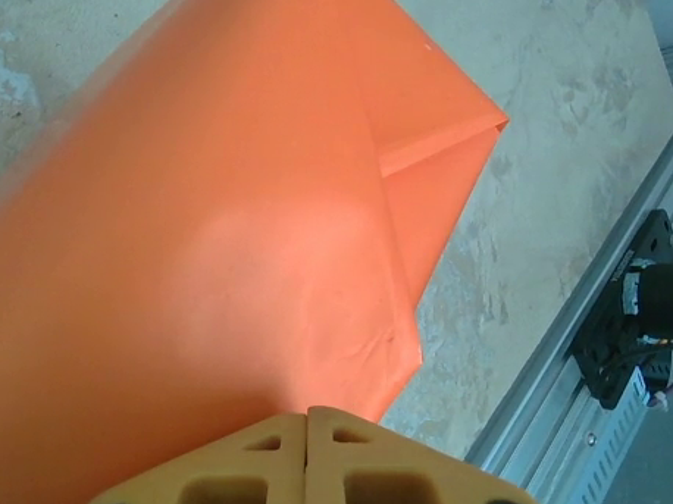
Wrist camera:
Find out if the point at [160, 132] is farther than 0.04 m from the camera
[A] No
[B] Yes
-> [B]
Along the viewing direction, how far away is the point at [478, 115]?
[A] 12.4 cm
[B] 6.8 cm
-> [A]
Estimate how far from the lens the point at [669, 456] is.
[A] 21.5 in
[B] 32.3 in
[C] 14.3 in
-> [A]
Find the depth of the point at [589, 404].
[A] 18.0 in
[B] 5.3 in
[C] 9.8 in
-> [A]
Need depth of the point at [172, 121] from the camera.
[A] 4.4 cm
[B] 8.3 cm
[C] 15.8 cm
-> [B]
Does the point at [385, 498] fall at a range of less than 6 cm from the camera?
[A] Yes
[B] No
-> [B]
